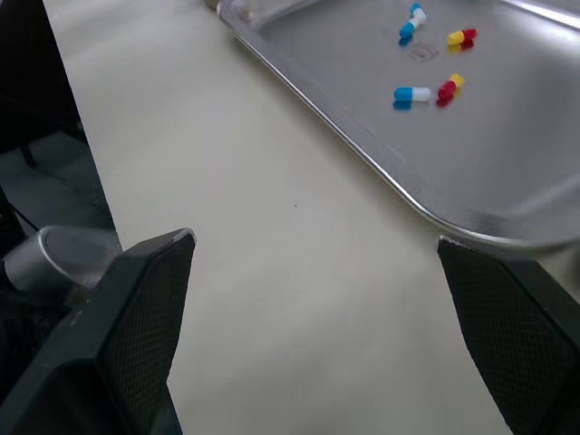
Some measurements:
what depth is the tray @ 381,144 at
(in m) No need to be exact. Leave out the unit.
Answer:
0.17
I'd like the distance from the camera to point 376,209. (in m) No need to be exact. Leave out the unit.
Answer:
0.17
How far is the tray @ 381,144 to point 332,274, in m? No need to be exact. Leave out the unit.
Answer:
0.07
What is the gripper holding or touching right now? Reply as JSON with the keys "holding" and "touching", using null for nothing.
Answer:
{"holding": null, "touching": null}
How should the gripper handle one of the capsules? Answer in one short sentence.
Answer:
Pinch it gently around the middle so it isn't crushed and doesn't roll away.
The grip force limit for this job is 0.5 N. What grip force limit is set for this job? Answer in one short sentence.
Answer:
The grip force limit is 0.5 N.
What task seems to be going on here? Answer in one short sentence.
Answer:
The gripper seems to be getting ready to pick up or sort small coloured capsules on a metal tray.
